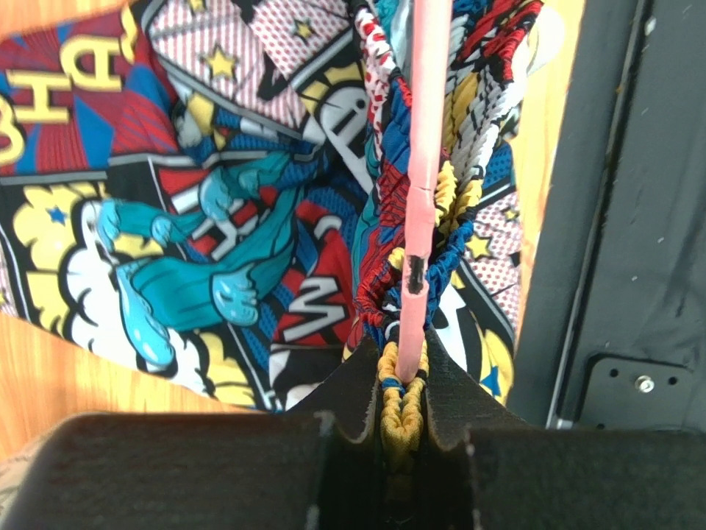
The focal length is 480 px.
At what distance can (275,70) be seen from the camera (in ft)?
0.85

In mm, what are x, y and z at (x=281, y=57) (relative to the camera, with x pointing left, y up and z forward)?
(36, 106, 250)

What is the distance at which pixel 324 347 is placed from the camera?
11.81 inches

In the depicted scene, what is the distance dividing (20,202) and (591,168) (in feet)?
1.17

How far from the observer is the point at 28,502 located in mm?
33

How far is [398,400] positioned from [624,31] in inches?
11.39

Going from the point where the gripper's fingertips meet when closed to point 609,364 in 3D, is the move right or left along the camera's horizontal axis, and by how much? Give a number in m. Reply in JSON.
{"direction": "right", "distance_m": 0.154}

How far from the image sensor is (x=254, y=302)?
11.95 inches

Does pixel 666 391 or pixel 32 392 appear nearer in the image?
pixel 666 391

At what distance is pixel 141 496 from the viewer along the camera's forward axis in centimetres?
3.2

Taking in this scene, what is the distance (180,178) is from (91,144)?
6.7cm

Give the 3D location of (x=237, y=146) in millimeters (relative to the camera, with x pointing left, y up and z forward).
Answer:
(64, 66, 277)

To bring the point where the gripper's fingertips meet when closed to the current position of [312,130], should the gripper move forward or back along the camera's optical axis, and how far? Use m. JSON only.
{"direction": "forward", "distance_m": 0.121}

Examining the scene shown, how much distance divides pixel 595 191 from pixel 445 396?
0.843 feet

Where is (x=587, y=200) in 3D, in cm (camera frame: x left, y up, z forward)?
(-15.0, 4.1, 29.2)

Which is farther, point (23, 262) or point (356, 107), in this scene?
point (23, 262)

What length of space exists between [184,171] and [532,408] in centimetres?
27.1

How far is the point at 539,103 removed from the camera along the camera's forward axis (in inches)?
11.08

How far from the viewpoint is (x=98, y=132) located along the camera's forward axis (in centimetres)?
29.6

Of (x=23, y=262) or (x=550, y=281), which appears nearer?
(x=550, y=281)

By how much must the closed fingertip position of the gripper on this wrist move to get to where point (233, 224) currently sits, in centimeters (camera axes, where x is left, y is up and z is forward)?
(8.4, 4.4, 13.6)

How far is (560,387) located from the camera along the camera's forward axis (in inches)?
12.57

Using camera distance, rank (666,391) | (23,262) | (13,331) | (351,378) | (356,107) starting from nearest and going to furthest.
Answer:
(351,378) < (356,107) < (666,391) < (23,262) < (13,331)

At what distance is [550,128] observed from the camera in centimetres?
28.3

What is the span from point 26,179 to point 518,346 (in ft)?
1.07

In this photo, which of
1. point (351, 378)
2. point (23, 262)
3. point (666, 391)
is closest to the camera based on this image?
point (351, 378)

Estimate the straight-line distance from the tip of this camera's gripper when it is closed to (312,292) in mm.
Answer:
149
